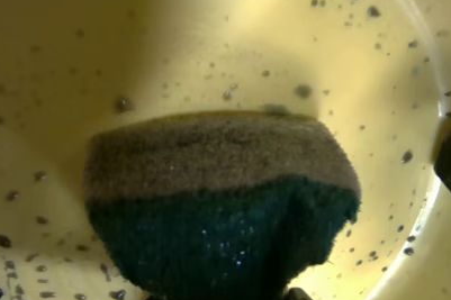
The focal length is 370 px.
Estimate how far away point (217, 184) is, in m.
0.06
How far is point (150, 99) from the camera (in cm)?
7.4
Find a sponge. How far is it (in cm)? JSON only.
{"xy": [222, 191], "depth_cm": 6.2}
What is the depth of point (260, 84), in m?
0.08
